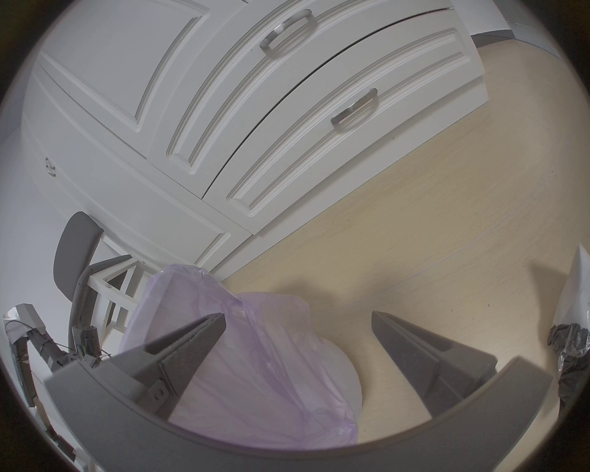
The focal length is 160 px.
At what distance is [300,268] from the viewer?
1.229 feet

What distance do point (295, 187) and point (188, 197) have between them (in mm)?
287

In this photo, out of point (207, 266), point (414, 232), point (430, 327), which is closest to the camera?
point (430, 327)

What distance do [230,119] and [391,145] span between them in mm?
340

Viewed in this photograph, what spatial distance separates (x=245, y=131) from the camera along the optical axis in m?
0.27

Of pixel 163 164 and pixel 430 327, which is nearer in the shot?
pixel 430 327

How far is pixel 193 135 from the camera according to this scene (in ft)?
0.86

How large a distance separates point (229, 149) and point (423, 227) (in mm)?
389

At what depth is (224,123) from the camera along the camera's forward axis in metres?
0.25

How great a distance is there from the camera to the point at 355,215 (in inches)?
13.24

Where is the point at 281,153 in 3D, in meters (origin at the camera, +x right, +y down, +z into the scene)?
(-0.028, -0.170, 0.307)

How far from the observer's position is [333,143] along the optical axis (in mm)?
292

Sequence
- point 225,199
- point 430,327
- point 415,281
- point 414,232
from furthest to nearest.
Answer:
1. point 225,199
2. point 414,232
3. point 415,281
4. point 430,327

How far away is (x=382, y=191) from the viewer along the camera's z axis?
31.3cm

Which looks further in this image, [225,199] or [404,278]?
[225,199]

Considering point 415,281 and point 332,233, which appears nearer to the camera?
point 415,281

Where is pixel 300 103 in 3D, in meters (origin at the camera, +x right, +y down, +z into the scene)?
(0.009, -0.240, 0.237)

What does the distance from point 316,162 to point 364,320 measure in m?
0.31

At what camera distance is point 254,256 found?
21.98 inches

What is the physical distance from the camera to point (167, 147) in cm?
27.0

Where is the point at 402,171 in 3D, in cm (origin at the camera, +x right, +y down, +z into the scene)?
(23.5, -14.2, 29.5)

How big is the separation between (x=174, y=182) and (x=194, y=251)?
28.6 centimetres

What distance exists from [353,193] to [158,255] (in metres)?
0.78
